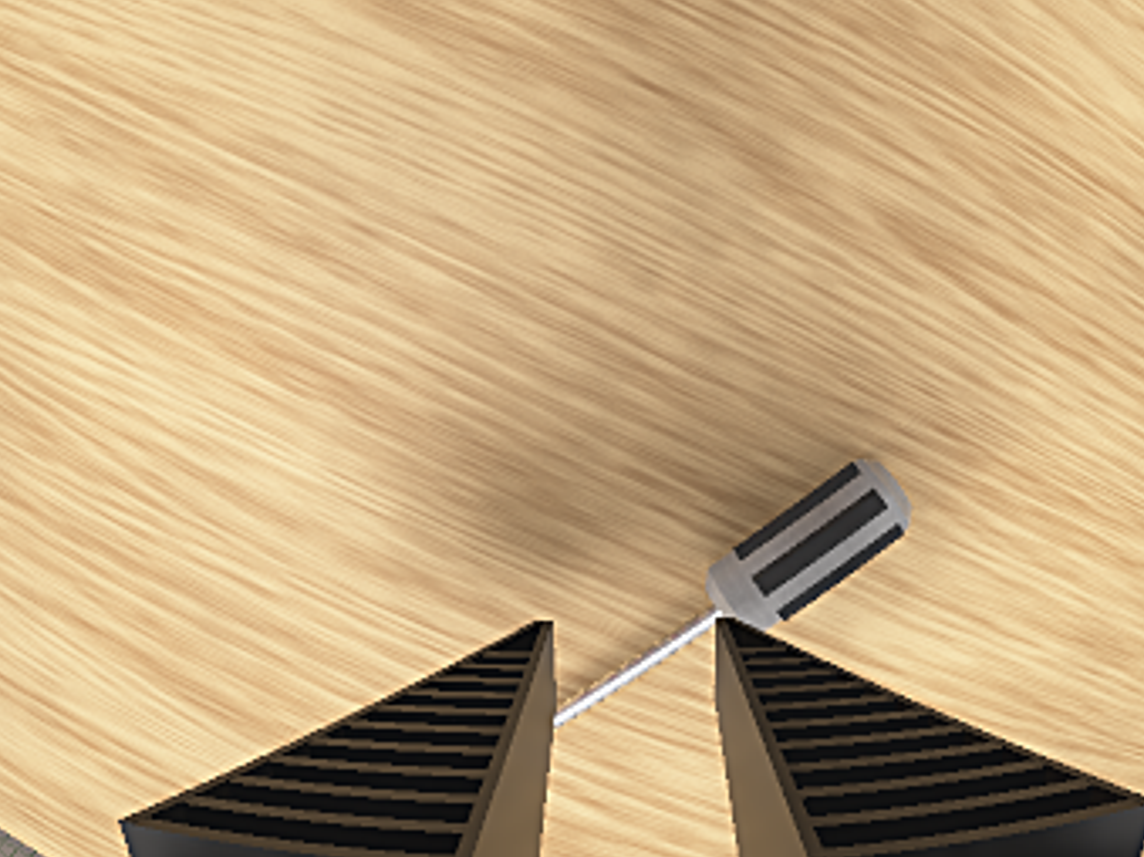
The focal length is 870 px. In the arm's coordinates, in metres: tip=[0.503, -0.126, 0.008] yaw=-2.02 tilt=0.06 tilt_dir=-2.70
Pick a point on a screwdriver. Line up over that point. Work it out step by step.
Screwdriver: at (781, 565)
Spot straight below the gripper: (624, 576)
Offset right in the image ≈ 0.031 m
Offset up in the image ≈ 0.008 m
Image right, in the arm's axes = (cos(yaw), sin(yaw)) = (cos(-2.02), sin(-2.02)) = (-0.434, -0.901)
Image up, in the arm's axes = (-sin(yaw), cos(yaw)) = (0.901, -0.434)
Move = offset right * image right + offset up * image up = 0.031 * (-0.434, -0.901) + 0.008 * (0.901, -0.434) = (-0.006, -0.031) m
Target = tip + move = (0.503, -0.126) + (-0.006, -0.031) = (0.497, -0.157) m
Length of the move = sqrt((-0.006)^2 + (-0.031)^2) = 0.032 m
Lined up already (within 0.02 m)? 0.032 >= 0.02, so no
